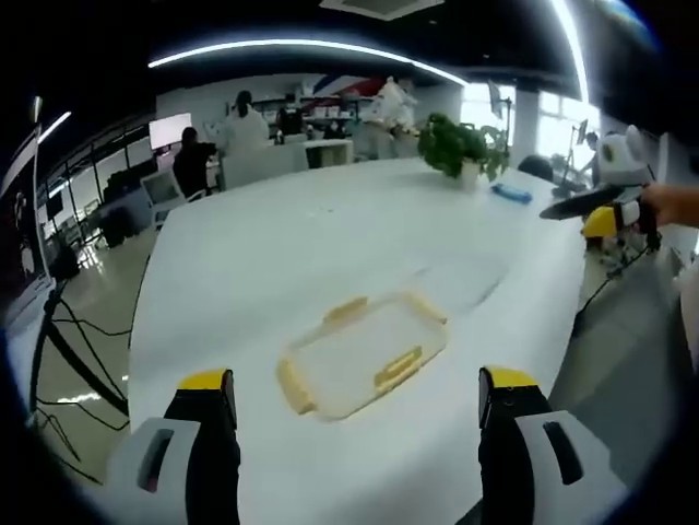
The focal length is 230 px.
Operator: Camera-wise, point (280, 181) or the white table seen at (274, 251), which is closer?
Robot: The white table seen at (274, 251).
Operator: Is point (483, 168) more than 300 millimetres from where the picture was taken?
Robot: Yes.
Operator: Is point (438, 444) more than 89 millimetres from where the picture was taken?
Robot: Yes.
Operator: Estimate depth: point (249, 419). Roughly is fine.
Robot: Approx. 171 millimetres.
